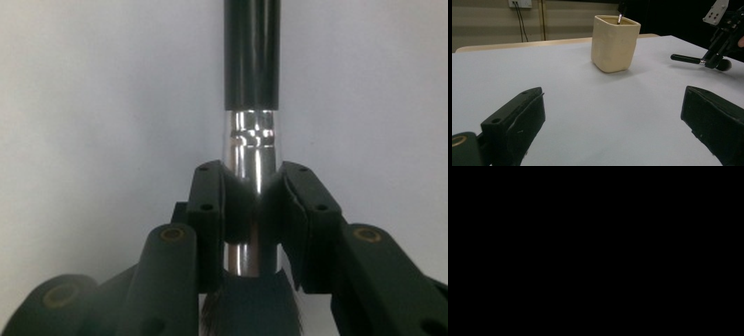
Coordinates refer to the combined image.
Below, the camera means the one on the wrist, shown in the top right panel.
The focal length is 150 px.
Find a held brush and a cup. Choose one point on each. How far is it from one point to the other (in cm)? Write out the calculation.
Held brush: at (687, 58), depth ≈ 39.9 cm
Cup: at (615, 43), depth ≈ 29.7 cm
Difference across the image ≈ 20.5 cm
Depth difference = 39.9 - 29.7 = 10.2 cm
Total distance = sqrt(difference across the image^2 + depth difference^2) = sqrt(20.5^2 + 10.2^2) = 22.9 cm
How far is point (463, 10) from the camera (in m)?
1.06
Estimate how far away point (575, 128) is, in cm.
20.8
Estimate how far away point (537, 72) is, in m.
0.31
